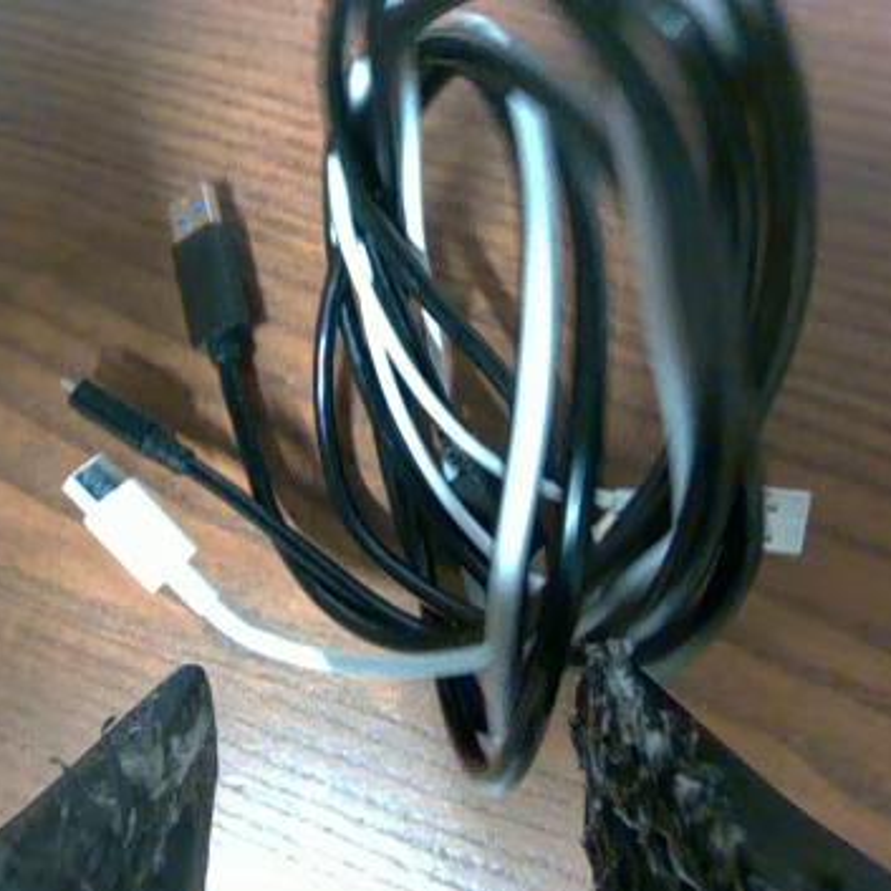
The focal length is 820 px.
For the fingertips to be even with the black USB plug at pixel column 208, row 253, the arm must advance 12.0 cm.
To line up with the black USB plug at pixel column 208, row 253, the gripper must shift left.
